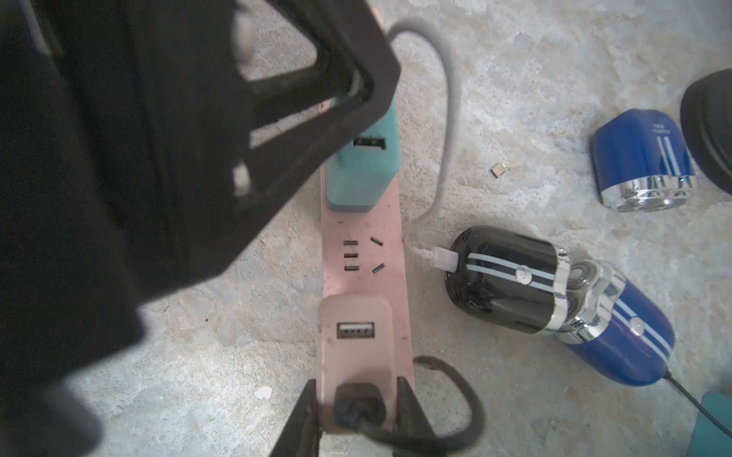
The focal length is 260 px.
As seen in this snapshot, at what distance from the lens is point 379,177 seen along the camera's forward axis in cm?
9.9

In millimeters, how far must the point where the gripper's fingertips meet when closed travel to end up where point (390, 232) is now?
71

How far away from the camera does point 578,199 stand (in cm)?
20.3

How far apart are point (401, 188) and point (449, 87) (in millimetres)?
89

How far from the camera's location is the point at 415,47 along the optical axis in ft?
0.669

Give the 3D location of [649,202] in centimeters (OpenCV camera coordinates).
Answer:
(21.1, -2.7, 18.3)

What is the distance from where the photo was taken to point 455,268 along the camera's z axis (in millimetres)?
152

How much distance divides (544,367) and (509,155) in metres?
0.145

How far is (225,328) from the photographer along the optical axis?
15.1cm

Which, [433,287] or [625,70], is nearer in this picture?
[433,287]

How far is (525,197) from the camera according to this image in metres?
0.196

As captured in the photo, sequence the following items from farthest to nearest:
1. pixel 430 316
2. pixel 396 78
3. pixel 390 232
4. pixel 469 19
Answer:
1. pixel 469 19
2. pixel 430 316
3. pixel 390 232
4. pixel 396 78

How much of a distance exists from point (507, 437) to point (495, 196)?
151 millimetres

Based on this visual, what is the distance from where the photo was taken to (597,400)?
177 mm

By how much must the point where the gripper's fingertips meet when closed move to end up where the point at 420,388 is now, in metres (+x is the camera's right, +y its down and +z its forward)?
(0.041, 0.035, 0.066)

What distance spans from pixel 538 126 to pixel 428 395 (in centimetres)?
21.2

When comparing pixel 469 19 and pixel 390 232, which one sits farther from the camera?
pixel 469 19

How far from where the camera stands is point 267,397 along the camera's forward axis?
0.487ft

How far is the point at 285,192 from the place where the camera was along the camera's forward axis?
0.055 m

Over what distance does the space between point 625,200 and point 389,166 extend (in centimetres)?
20.7

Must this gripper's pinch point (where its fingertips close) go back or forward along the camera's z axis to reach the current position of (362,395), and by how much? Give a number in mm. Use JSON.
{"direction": "back", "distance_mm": 19}

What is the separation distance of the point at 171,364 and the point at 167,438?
3.6cm

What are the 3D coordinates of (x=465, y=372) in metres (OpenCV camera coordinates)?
(0.072, 0.079, 0.167)

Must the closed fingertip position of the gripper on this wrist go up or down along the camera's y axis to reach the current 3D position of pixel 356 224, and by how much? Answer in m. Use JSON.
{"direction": "up", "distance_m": 0.059}

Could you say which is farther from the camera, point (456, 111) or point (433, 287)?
point (456, 111)

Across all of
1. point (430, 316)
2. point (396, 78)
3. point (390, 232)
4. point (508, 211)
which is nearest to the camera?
point (396, 78)

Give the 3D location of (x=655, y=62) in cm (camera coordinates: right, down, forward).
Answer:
(28.2, -15.8, 24.1)
